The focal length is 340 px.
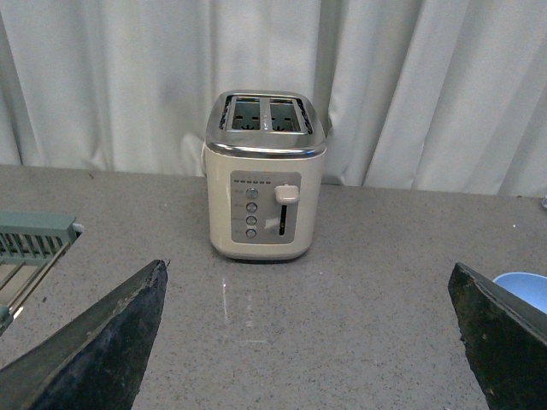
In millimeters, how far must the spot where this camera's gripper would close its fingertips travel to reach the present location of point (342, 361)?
313

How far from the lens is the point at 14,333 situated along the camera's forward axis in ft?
1.25

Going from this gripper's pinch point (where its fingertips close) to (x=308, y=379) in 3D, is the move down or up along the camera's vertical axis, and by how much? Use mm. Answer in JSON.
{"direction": "down", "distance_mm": 158}

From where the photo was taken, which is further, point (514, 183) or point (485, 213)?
point (514, 183)

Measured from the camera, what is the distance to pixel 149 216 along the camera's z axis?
58.0 centimetres

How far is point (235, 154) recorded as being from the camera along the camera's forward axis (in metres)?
0.39

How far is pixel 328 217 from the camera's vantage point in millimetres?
608

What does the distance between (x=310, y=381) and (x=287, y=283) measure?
13.9 cm

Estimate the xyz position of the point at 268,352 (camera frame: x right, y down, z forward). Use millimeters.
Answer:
(-5, 157, 375)

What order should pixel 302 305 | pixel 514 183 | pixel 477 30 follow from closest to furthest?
pixel 302 305 < pixel 477 30 < pixel 514 183

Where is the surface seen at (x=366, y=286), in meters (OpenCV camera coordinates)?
(0.128, 0.105, 0.468)

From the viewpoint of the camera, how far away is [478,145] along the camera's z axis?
644 mm

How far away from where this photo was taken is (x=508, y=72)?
22.37 inches

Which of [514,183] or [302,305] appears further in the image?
[514,183]

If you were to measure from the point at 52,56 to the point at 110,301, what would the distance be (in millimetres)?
672

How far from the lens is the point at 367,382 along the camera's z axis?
0.35 meters

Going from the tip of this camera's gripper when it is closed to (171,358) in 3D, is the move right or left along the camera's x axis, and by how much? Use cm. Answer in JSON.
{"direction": "left", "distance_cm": 11.9}

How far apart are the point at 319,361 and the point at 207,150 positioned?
272 mm

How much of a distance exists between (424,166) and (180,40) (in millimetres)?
513

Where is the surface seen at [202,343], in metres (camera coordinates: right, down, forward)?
(-0.078, 0.149, 0.380)

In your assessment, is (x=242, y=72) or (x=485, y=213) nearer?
(x=242, y=72)

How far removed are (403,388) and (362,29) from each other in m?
0.50

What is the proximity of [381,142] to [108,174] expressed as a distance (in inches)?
21.68

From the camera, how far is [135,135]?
0.67 m

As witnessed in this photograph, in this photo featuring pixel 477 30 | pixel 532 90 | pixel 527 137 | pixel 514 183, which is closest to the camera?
pixel 477 30

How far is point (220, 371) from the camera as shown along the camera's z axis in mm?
353

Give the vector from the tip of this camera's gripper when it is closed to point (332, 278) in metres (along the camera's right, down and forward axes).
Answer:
(0.074, 0.077, 0.377)
